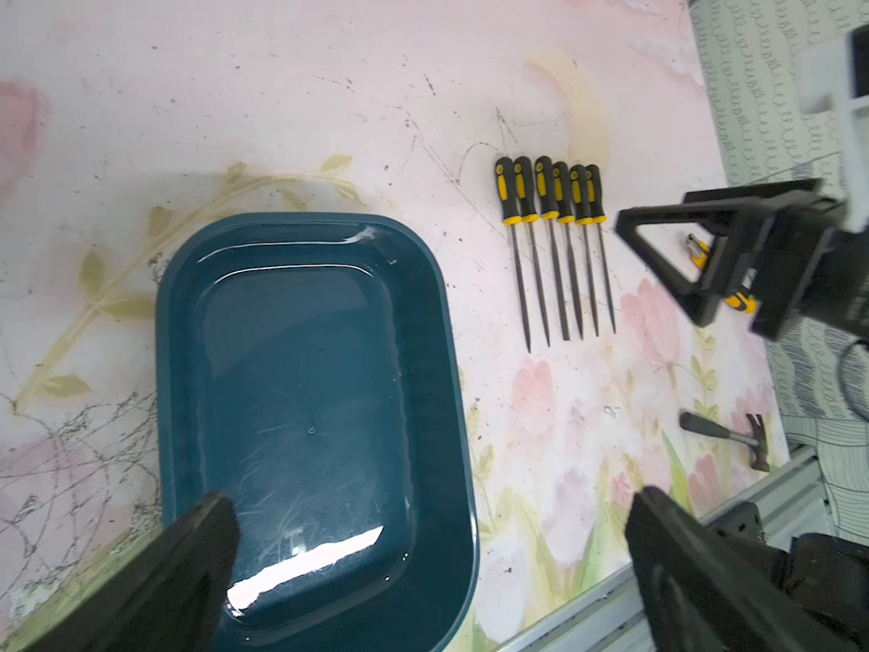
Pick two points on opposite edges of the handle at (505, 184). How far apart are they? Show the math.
Physical span ≈ 6.4 cm
Opposite edges: (501, 157), (512, 225)
Span in the image = √((512 − 501)² + (225 − 157)²) = 69 px
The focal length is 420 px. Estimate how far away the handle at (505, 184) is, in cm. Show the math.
Distance from the camera = focal length × physical span ÷ span in the image = 420 × 6.4 ÷ 69 = 39.0 cm
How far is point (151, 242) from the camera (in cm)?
26.1
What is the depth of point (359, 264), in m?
0.321
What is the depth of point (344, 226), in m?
0.261
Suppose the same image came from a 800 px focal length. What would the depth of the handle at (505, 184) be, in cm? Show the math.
Distance from the camera = focal length × physical span ÷ span in the image = 800 × 6.4 ÷ 69 = 74.2 cm
